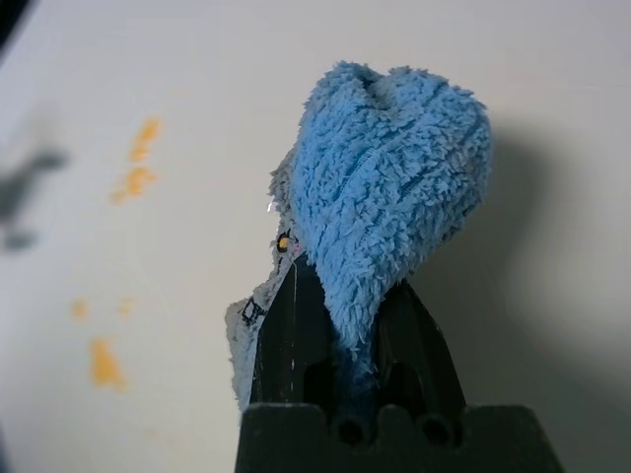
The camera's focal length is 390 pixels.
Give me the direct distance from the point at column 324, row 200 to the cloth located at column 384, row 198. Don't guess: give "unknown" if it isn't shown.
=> 1.5 cm
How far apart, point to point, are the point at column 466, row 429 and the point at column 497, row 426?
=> 0.5 cm
